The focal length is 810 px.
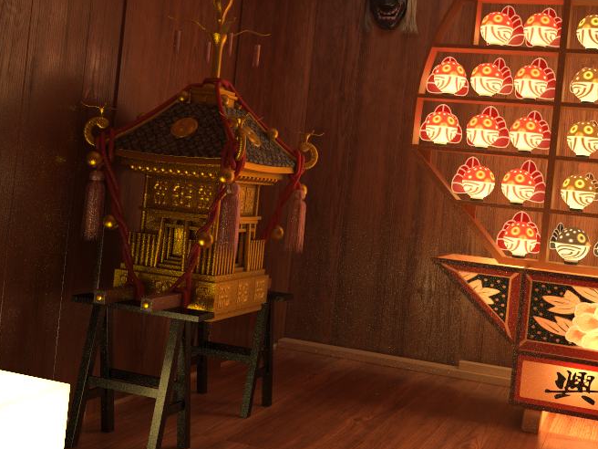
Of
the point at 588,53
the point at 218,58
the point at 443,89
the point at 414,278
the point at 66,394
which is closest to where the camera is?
the point at 66,394

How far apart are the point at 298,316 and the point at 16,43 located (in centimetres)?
234

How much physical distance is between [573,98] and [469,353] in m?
1.36

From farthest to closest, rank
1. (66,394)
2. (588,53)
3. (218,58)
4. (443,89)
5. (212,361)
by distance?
(212,361) > (443,89) > (588,53) > (218,58) > (66,394)

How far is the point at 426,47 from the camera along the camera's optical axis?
4053mm

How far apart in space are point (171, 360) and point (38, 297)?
48cm

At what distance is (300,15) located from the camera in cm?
412

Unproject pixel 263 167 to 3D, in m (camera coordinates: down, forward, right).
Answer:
(-0.19, 2.71, -0.12)

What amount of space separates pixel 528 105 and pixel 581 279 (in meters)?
0.76

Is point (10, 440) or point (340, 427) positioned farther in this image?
point (340, 427)

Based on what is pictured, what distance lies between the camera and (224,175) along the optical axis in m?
2.47

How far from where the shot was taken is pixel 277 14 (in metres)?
3.88

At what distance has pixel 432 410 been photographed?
329 cm

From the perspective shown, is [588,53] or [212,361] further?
[212,361]

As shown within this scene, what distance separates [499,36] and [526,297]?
43.1 inches

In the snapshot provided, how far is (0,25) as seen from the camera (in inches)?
92.5

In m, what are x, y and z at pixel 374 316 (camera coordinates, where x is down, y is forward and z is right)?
(0.47, 4.19, 0.39)

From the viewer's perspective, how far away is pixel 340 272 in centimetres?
426

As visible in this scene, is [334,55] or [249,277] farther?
[334,55]

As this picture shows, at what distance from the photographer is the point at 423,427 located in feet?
9.99

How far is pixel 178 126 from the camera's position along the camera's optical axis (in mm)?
2698

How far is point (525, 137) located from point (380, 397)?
1251 millimetres

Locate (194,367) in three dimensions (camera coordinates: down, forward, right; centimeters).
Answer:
(61, 356, -44)
